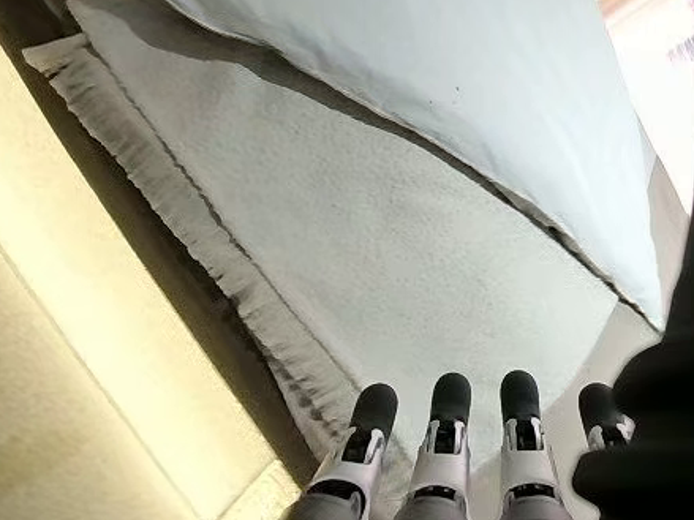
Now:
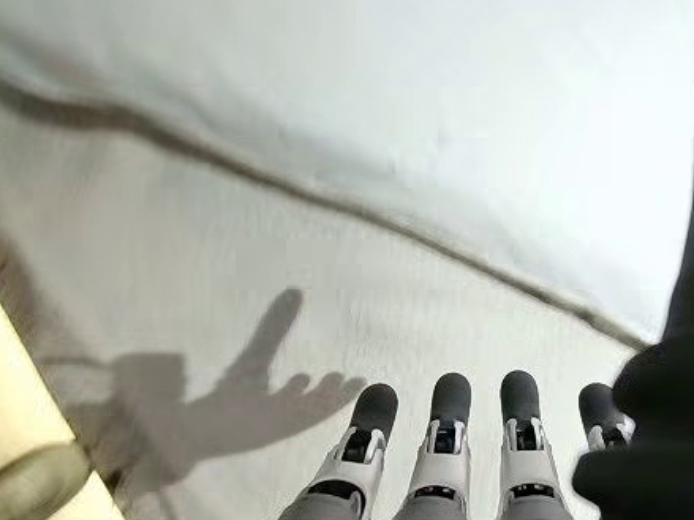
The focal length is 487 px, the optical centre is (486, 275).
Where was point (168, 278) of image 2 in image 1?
[273, 165]
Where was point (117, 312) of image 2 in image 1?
[236, 185]
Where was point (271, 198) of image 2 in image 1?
[344, 117]
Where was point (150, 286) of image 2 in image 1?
[260, 170]
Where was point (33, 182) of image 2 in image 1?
[171, 89]
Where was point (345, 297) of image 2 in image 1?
[393, 187]
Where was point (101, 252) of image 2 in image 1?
[224, 143]
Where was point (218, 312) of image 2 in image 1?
[308, 190]
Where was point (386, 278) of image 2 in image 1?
[419, 177]
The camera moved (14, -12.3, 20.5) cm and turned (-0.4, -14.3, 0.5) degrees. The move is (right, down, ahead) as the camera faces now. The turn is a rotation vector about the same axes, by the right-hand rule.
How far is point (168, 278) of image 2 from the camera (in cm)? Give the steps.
Same point in image 1: (273, 165)
Lens distortion: small
With the camera's turn undone = (273, 165) rotated by (0.4, 14.3, -0.5) degrees = (405, 171)
Parallax in x = 405 - 168 = 237 px
Pixels from centre = 405 - 486 = -81 px
Depth = (focal length * move right - pixels from centre * move ahead) / parallax = (487 * 14 - (-81) * 20.5) / 237 = (6818 - (-1660.5)) / 237 = 8478.5 / 237 = 35.8 cm
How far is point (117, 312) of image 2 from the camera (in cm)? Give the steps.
Same point in image 1: (236, 185)
Lens distortion: small
With the camera's turn undone = (236, 185) rotated by (0.4, 14.3, -0.5) degrees = (374, 191)
Parallax in x = 374 - 117 = 257 px
Pixels from centre = 374 - 486 = -112 px
Depth = (focal length * move right - pixels from centre * move ahead) / parallax = (487 * 14 - (-112) * 20.5) / 257 = (6818 - (-2296)) / 257 = 9114 / 257 = 35.5 cm
